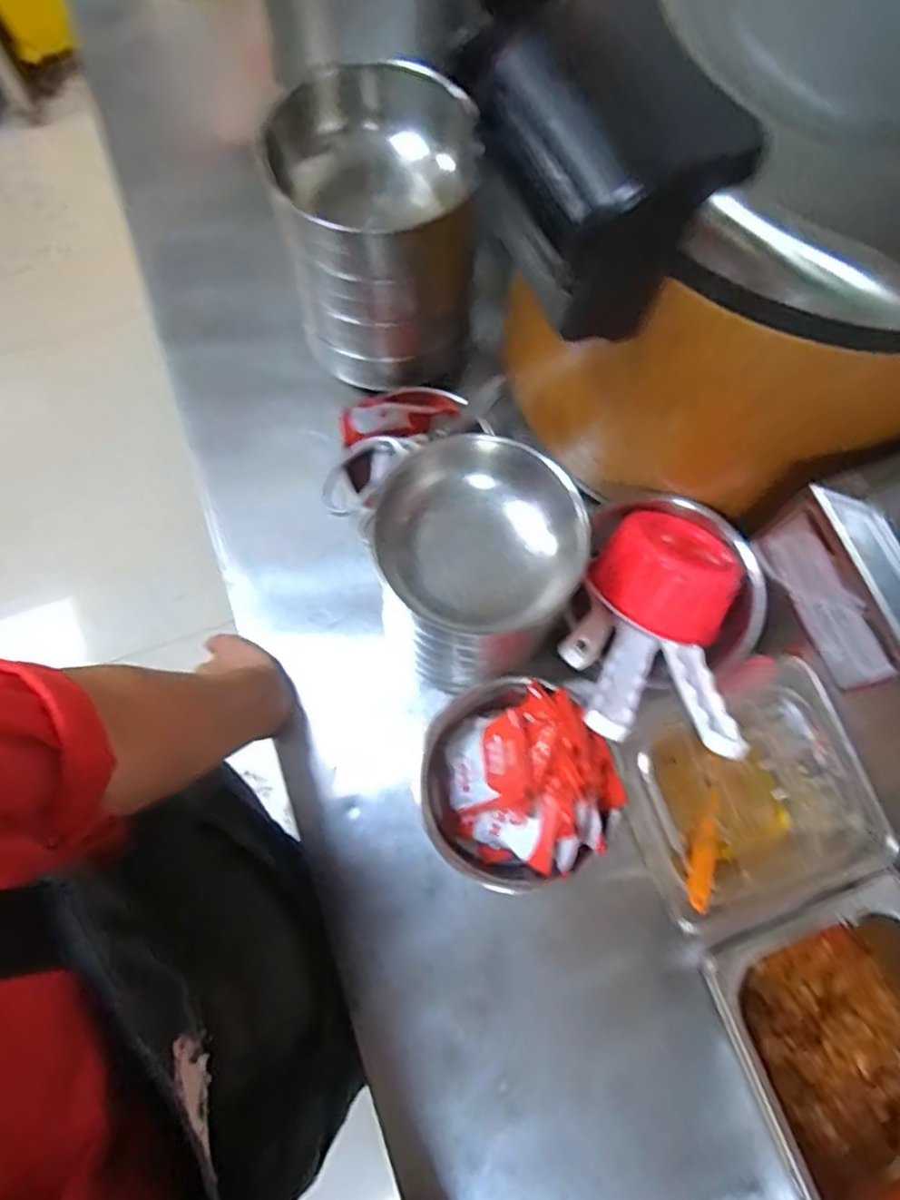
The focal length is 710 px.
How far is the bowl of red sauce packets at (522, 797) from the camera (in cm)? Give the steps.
Edges: (518, 676), (518, 893)
True size ≈ 17.1 cm
Apparent size = 893 - 676 = 217 px
Distance from the camera = focal length · true size / apparent size = 710 · 17.1 / 217 = 55.9 cm
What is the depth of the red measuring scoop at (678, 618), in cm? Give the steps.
Edges: (628, 513), (623, 742)
True size ≈ 17.2 cm
Apparent size = √((628 - 623)² + (742 - 513)²) = 229 px
Distance from the camera = focal length · true size / apparent size = 710 · 17.2 / 229 = 53.3 cm
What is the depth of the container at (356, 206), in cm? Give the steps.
Edges: (364, 63), (383, 391)
True size ≈ 28.3 cm
Apparent size = √((383 - 364)² + (391 - 63)²) = 329 px
Distance from the camera = focal length · true size / apparent size = 710 · 28.3 / 329 = 61.1 cm
